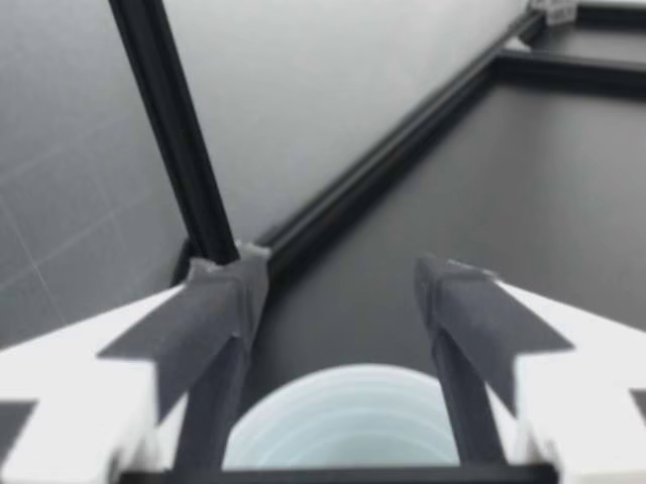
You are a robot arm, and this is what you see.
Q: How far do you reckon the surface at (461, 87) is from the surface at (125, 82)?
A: Approximately 36.4 centimetres.
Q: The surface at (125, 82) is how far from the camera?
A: Approximately 33.8 centimetres.
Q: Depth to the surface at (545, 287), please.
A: Approximately 39.4 centimetres.
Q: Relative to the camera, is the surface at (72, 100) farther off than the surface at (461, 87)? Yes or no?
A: No.
